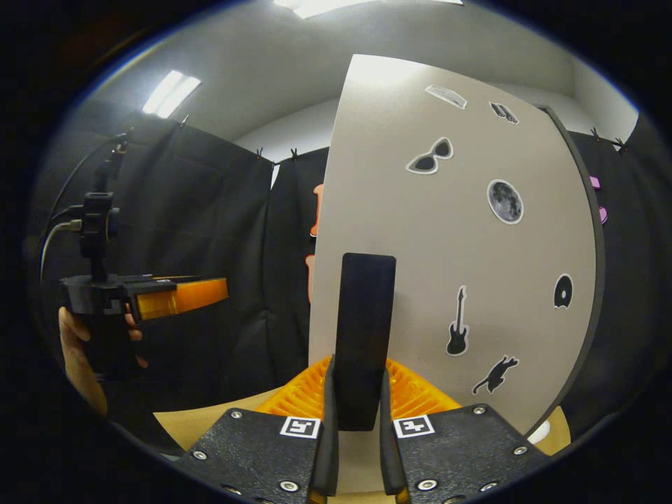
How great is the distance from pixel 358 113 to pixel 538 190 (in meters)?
0.171

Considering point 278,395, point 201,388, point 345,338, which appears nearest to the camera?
point 278,395

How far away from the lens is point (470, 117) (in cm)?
13.2

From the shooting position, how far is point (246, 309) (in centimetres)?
105.6

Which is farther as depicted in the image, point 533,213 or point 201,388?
point 201,388

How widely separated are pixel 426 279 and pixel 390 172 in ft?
0.307

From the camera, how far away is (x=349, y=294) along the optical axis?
12.7 cm

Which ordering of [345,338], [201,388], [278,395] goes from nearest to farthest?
1. [278,395]
2. [345,338]
3. [201,388]

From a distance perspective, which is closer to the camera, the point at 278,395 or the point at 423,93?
the point at 278,395

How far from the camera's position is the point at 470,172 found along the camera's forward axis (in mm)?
134

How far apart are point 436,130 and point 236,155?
1334 mm

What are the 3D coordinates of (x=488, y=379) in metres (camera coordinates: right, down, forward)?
(0.115, 0.113, 0.117)

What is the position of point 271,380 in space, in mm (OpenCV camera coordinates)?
(-383, 808, 1038)

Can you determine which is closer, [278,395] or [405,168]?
[278,395]

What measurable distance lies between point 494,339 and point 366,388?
98 mm

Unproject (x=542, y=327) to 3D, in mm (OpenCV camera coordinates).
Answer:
(149, 63, 103)

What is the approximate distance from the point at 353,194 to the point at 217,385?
1316mm

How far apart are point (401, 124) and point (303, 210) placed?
37.70 inches

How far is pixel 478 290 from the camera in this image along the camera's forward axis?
129 mm

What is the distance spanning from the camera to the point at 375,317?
12.2cm

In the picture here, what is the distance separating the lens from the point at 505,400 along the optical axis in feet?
0.349

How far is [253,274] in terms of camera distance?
1.066m

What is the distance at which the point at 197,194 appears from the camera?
0.954m
